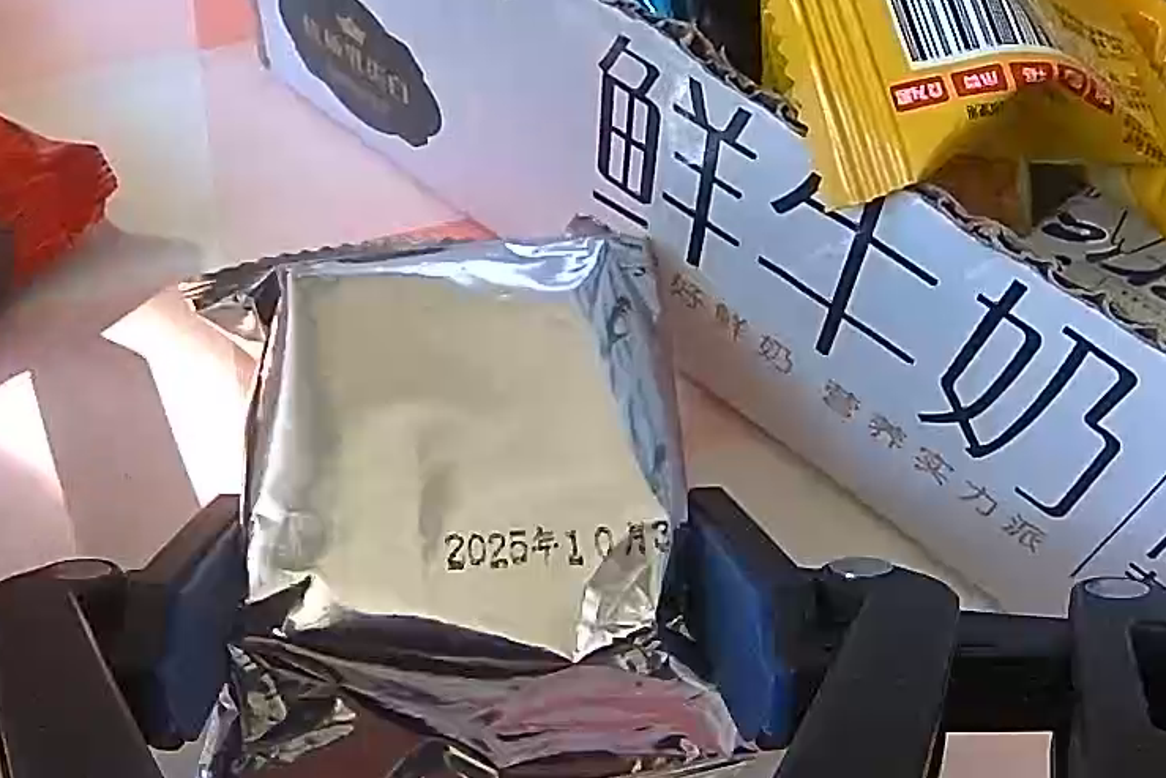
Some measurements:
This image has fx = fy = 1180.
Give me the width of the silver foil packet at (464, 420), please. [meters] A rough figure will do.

Around 0.05 m

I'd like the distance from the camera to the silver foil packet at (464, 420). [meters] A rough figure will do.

Around 0.13 m

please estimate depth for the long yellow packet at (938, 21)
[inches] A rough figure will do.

Around 5 in

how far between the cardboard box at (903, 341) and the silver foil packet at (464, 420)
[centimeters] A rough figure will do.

Around 6 cm

